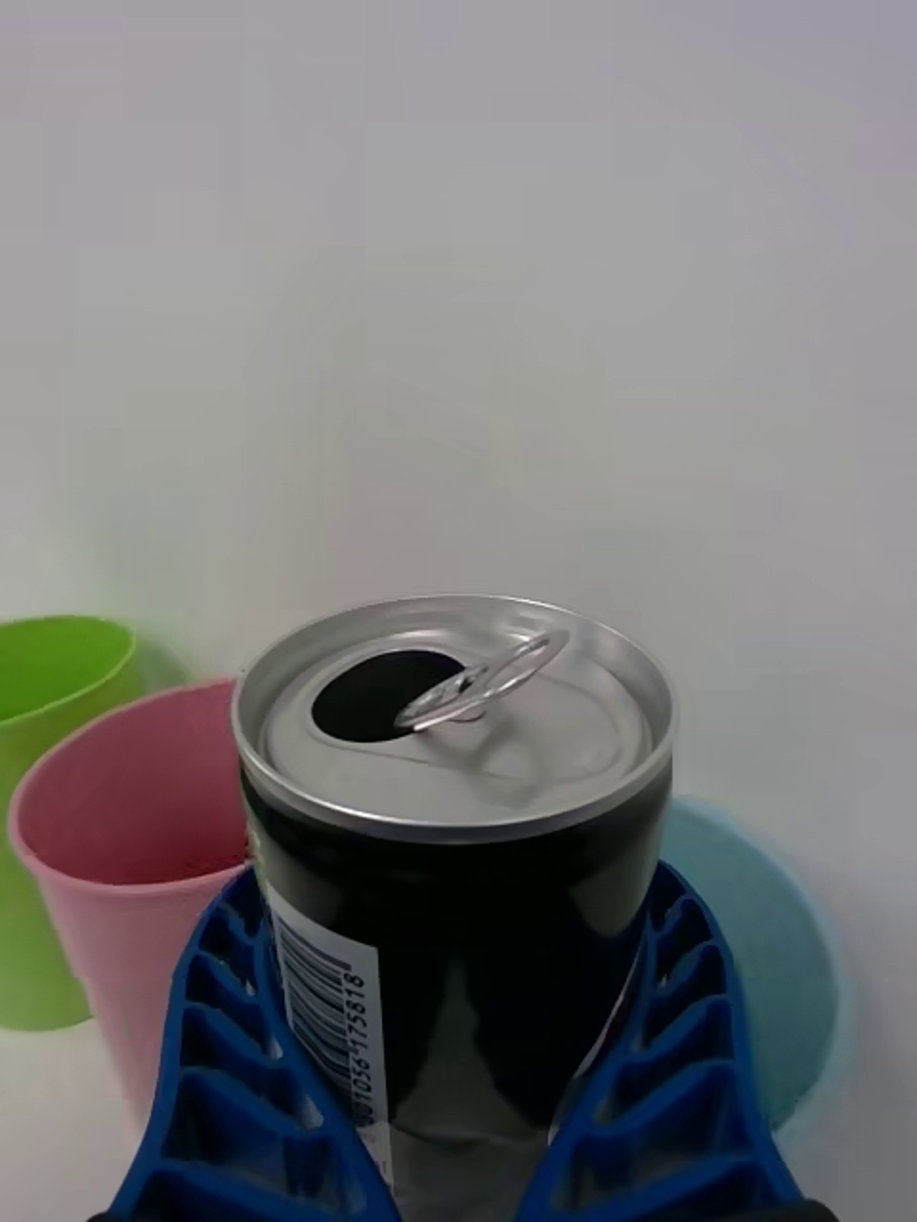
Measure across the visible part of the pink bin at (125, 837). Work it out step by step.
Actual size ≈ 18.5 cm
Edges: (116, 709), (151, 1097)
Size in the image = √((151 - 116)² + (1097 - 709)²) = 390 px
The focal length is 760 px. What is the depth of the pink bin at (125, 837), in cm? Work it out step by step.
Depth = focal length × actual size / size in the image = 760 × 18.5 / 390 = 36.1 cm
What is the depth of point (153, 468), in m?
0.441
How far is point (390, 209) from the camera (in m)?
0.290
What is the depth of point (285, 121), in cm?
30.3
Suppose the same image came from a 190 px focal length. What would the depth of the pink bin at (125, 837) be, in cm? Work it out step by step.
Depth = focal length × actual size / size in the image = 190 × 18.5 / 390 = 9.0 cm
